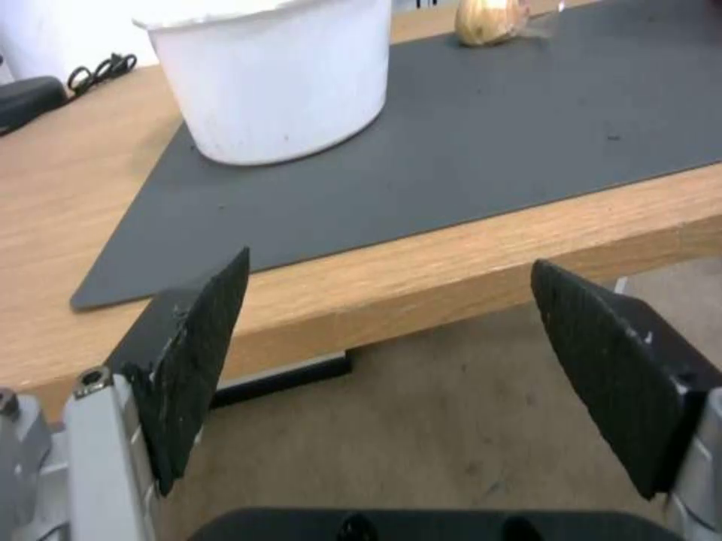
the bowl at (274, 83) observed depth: 257 mm
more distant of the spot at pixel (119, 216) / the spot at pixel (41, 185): the spot at pixel (41, 185)
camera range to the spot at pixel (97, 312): 205 mm
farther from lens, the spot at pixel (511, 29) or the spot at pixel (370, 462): the spot at pixel (370, 462)
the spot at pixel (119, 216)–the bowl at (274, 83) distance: 144 mm
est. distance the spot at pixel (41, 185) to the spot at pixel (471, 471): 963 mm
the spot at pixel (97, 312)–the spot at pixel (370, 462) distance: 896 mm
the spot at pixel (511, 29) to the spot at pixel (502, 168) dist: 266 mm
